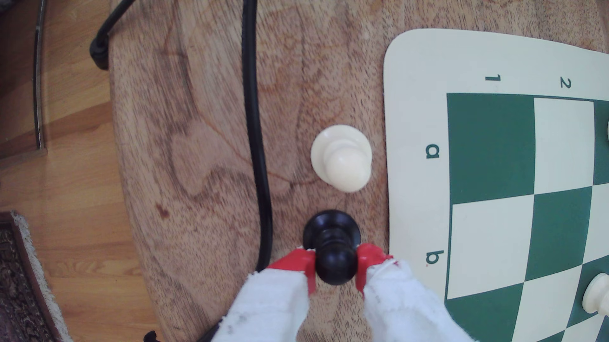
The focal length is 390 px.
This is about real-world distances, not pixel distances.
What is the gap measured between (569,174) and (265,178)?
4.53 inches

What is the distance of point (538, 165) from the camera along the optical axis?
0.123 metres

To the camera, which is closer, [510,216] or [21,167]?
[510,216]

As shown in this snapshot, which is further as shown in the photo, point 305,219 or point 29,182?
point 29,182

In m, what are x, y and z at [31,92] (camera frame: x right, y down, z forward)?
(-0.795, -0.239, 0.747)

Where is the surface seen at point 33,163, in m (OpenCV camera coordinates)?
(-0.782, -0.043, 0.777)

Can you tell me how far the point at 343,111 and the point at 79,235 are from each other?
0.941 meters

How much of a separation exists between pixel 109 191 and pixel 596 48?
91.3 cm

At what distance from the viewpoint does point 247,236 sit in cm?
12.4

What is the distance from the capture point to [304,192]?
12.3 centimetres

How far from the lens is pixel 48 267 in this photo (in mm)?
821

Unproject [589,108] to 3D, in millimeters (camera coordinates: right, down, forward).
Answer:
(110, -29, 120)

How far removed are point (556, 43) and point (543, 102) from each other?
0.026 meters

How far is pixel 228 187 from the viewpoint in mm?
121

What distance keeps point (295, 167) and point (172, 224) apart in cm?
4.6

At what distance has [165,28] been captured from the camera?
111 mm

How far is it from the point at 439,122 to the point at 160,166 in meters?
0.091

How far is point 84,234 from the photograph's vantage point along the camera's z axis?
0.807 m

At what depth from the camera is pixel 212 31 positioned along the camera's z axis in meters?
0.112

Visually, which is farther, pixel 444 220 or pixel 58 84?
pixel 58 84

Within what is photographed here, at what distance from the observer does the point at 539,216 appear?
0.418 feet
